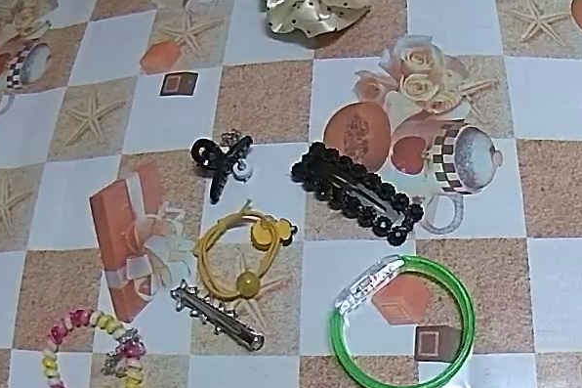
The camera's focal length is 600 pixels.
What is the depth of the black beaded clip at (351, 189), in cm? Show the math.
Actual span ≈ 8.0 cm
Edges: (301, 157), (412, 228)
Apparent span = sqrt((412 - 301)^2 + (228 - 157)^2) = 132 px
Distance from the camera = focal length * actual span / apparent span = 600 * 8.0 / 132 = 36.4 cm
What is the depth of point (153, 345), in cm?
33.1
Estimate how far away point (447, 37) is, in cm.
39.1
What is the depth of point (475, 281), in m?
0.336
